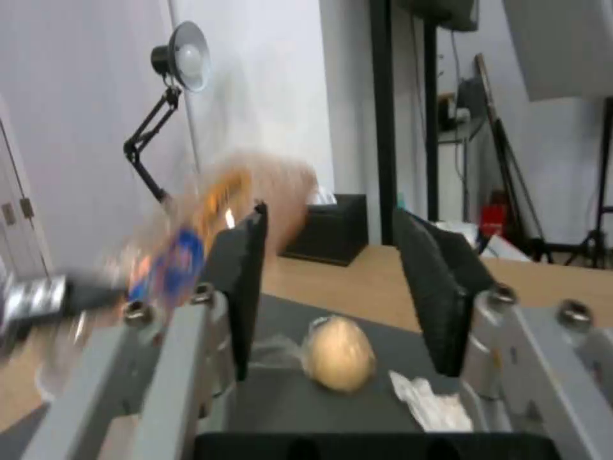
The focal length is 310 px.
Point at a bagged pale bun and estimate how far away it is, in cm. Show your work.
Position in the image: (339, 356)
Opposite edges: (311, 336), (371, 373)
Apparent size = sqrt((371 - 311)^2 + (373 - 336)^2) = 70 px
Real size ≈ 8.4 cm
Distance from the camera = focal length * real size / apparent size = 310 * 8.4 / 70 = 37.2 cm
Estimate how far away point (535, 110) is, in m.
2.272
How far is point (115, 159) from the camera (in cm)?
114.1
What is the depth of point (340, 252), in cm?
66.3
